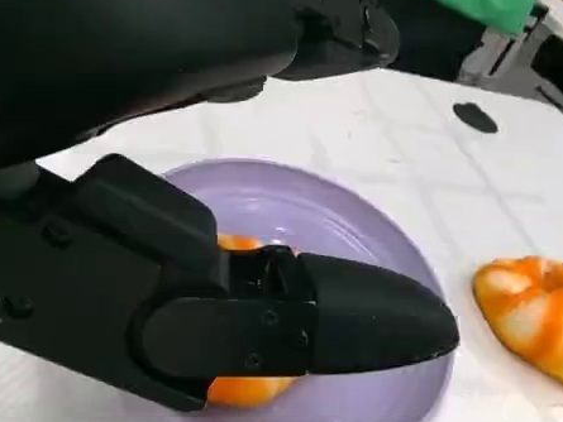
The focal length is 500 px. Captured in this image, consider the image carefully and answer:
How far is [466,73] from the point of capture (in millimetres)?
812

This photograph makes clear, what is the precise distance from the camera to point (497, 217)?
43.0cm

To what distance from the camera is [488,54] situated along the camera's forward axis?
0.792 m

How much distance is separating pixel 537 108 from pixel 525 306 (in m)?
0.456

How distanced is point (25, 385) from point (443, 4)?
0.714m

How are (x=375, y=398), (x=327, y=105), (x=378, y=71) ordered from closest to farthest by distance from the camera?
(x=375, y=398), (x=327, y=105), (x=378, y=71)

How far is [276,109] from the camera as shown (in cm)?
44.9

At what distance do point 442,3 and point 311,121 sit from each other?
1.312ft

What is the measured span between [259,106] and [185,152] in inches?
4.16

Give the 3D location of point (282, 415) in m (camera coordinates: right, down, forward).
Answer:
(0.001, 0.096, 0.236)

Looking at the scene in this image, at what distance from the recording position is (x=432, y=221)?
39.6cm

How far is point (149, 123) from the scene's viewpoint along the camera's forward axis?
37.9 centimetres

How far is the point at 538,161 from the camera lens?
1.781 feet

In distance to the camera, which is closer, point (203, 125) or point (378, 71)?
point (203, 125)

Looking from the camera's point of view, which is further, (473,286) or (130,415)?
(473,286)

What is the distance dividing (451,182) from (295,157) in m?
0.152

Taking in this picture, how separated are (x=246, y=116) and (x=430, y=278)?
0.686 feet

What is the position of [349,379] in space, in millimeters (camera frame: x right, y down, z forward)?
(36, 90, 265)

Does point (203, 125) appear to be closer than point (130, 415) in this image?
No

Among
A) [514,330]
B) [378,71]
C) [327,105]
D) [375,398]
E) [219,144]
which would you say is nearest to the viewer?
[375,398]

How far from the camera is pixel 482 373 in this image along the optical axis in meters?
0.298

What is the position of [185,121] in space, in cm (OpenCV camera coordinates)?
(-7.5, -7.0, 39.4)

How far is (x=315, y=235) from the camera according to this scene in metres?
0.329
